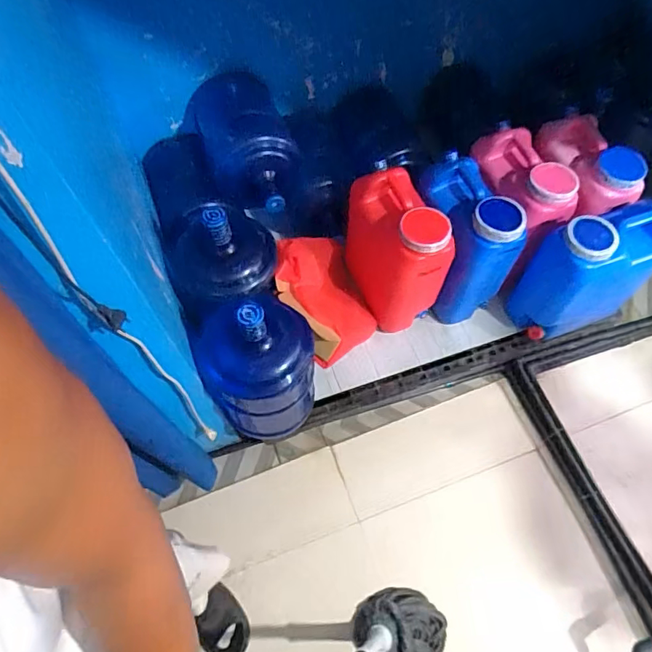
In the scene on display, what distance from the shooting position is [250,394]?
1015 mm

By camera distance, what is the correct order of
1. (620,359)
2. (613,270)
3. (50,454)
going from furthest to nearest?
(620,359)
(613,270)
(50,454)

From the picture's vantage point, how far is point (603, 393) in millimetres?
1499

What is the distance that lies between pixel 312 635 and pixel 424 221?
3.510 ft

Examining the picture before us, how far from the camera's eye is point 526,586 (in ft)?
4.269

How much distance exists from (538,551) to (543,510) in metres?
0.109

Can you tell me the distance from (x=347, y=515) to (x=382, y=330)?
0.529 metres

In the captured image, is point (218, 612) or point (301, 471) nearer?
point (218, 612)

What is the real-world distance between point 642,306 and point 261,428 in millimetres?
1338

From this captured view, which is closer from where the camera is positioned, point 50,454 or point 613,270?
point 50,454

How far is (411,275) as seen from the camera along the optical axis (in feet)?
3.963

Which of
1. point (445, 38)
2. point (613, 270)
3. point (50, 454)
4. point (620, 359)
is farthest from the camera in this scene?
point (620, 359)

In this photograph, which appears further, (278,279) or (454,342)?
(454,342)

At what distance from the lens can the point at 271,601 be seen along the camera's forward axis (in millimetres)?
1282

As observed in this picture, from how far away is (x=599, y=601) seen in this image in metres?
1.255

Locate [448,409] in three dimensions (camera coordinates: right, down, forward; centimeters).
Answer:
(37.7, 25.8, 150.6)

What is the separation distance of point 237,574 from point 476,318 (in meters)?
0.965

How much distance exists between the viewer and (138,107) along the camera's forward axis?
1.450 m

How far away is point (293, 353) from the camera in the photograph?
41.75 inches

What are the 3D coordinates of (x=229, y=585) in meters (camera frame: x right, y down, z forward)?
(-0.254, 0.686, 1.295)

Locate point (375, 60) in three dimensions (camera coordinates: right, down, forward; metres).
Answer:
(0.146, -0.784, 1.449)

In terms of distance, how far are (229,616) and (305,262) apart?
0.892 metres

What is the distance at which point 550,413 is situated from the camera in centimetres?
146.8
